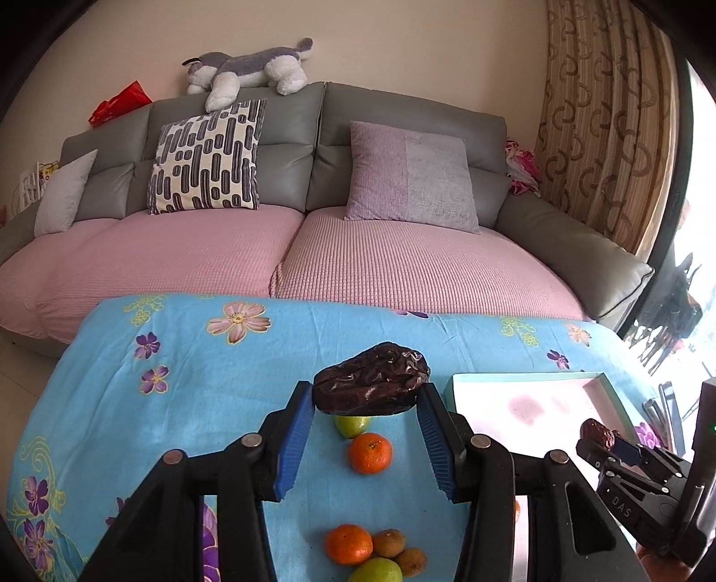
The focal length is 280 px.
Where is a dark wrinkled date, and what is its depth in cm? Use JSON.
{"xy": [372, 385], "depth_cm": 11.0}
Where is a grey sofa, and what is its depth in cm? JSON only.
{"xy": [403, 117], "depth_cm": 79.2}
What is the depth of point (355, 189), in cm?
70.8
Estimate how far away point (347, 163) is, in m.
0.805
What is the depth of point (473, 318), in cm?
42.1
